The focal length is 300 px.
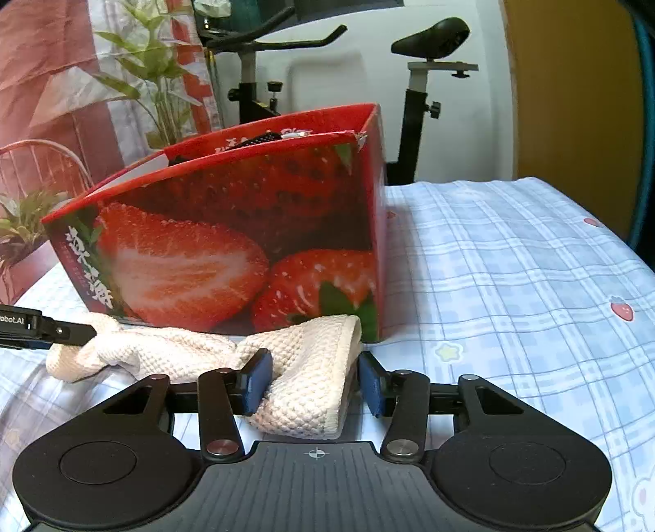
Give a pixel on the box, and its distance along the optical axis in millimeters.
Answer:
(213,246), 172 millimeters

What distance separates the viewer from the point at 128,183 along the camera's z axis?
15.9 centimetres

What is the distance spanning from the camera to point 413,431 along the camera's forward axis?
62mm

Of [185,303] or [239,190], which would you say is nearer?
[239,190]

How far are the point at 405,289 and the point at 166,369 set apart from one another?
17.6cm

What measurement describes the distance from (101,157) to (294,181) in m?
0.744

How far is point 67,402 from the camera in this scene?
0.185 meters

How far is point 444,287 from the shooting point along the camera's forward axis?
22.0cm

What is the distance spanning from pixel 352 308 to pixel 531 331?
0.123 metres

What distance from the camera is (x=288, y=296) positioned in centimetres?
18.3

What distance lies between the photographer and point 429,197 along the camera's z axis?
369 mm

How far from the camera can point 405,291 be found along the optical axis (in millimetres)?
225

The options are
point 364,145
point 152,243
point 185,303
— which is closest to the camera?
point 364,145

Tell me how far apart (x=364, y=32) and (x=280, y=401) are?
1.283 m

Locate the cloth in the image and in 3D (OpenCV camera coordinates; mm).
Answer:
[172, 352], at (-77, 36, 150)

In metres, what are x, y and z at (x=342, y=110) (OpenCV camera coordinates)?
(0.031, -0.198, 0.303)

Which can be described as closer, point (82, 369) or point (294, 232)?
point (294, 232)

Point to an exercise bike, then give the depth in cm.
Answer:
(421,81), 68.9 cm

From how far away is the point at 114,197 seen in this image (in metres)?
0.166

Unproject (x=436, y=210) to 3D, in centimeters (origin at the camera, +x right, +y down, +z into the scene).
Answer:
(14.2, -8.8, 32.9)
